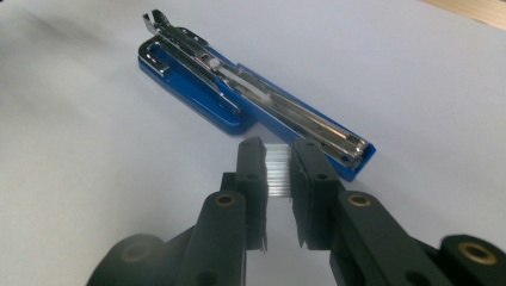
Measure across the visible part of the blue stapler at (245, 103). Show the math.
Real span: about 4.8 cm
Edges: (228, 133), (262, 77)
Span in the image = sqrt((262 - 228)^2 + (133 - 77)^2) = 66 px
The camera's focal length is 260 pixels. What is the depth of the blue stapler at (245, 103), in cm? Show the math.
Depth = focal length * real span / span in the image = 260 * 4.8 / 66 = 18.9 cm
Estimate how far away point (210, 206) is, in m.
0.07
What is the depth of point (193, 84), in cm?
21.0
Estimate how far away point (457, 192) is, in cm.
16.5
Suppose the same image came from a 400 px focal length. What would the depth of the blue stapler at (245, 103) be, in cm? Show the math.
Depth = focal length * real span / span in the image = 400 * 4.8 / 66 = 29.1 cm
